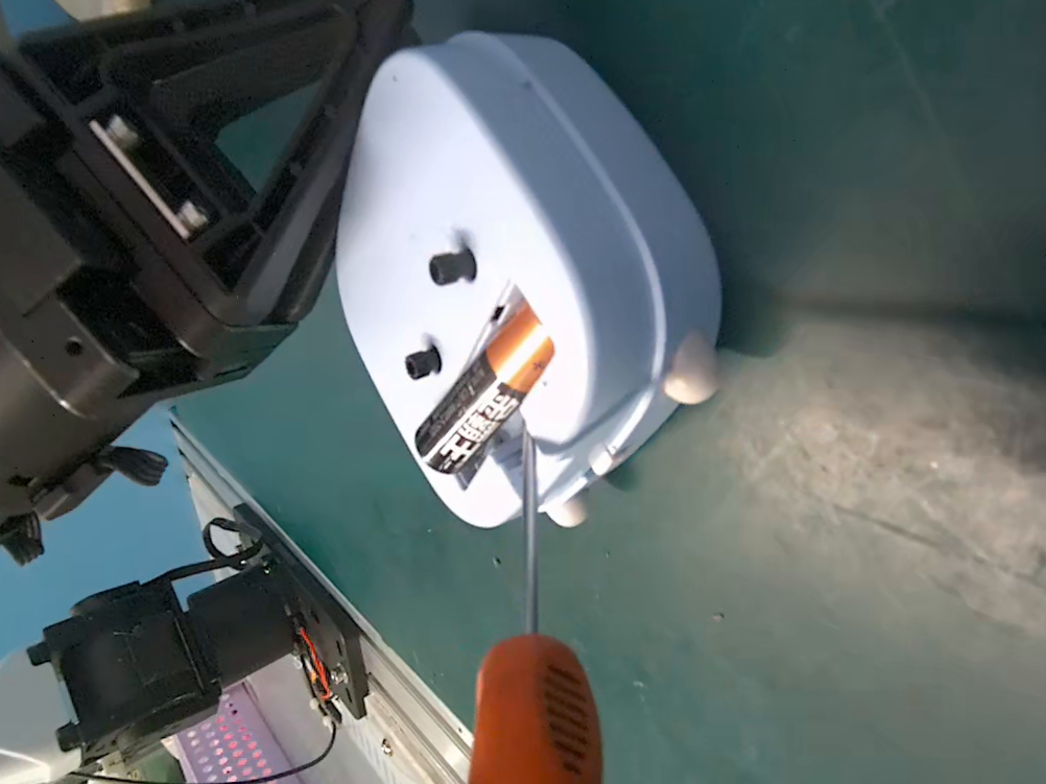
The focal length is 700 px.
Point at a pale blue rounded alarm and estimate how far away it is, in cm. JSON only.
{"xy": [546, 179], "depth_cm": 12.9}
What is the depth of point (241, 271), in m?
0.145
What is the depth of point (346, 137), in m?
0.156
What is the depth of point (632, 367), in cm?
13.6
